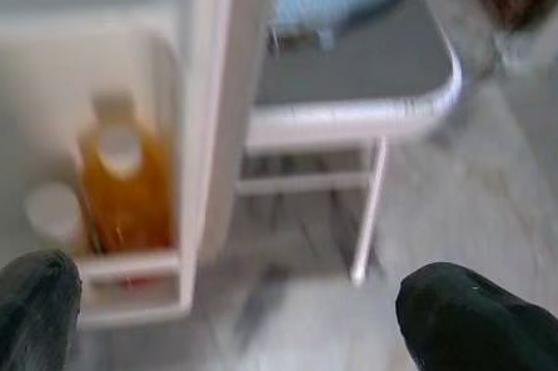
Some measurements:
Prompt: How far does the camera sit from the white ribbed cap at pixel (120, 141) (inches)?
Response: 13.0 inches.

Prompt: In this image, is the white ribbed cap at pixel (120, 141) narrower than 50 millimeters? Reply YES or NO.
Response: YES.

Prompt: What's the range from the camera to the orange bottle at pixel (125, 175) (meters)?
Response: 0.340 meters.

